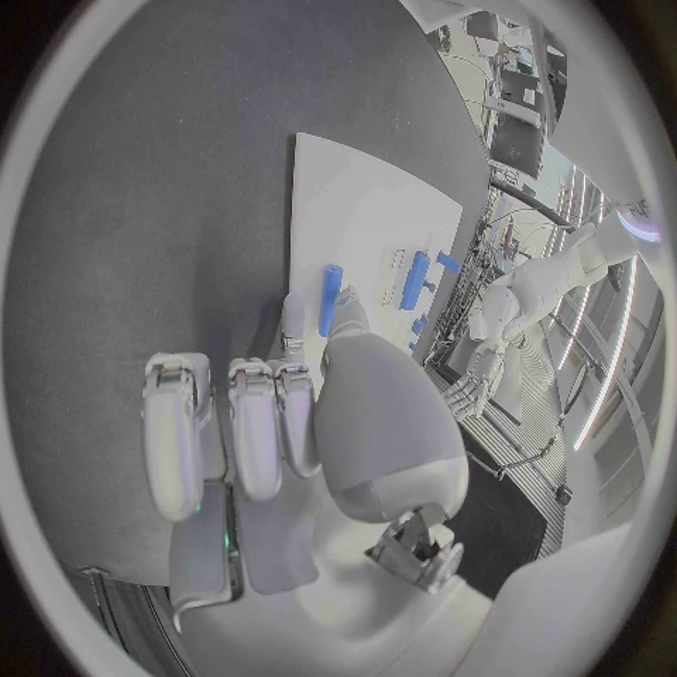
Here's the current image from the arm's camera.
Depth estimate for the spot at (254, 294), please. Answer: Approx. 12.1 cm
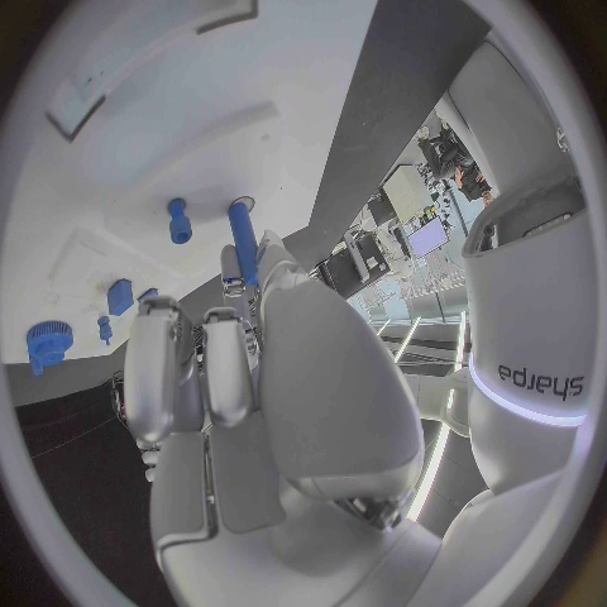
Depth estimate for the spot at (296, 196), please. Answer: Approx. 16.4 cm
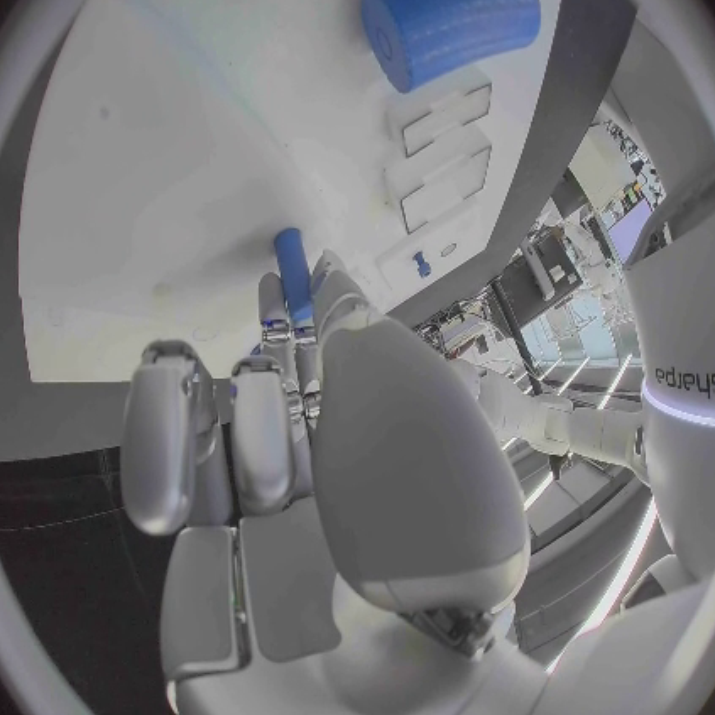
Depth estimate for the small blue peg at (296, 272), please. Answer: Approx. 11.2 cm
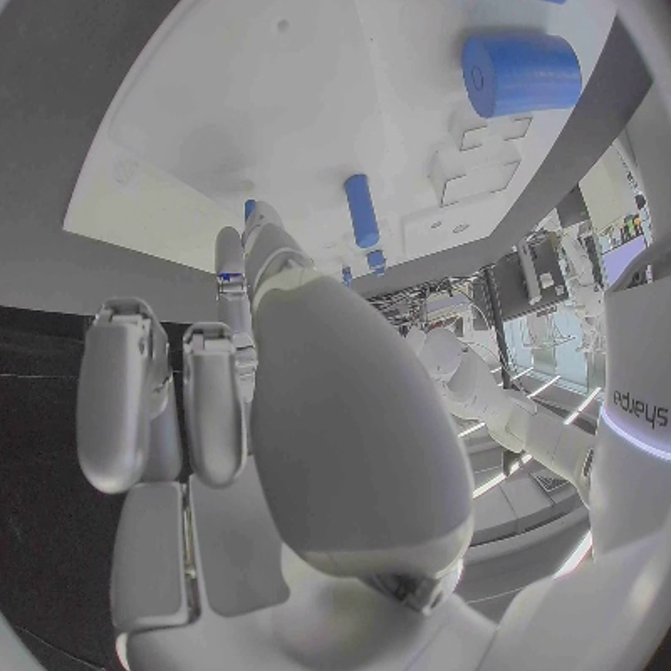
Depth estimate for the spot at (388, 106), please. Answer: Approx. 9.7 cm
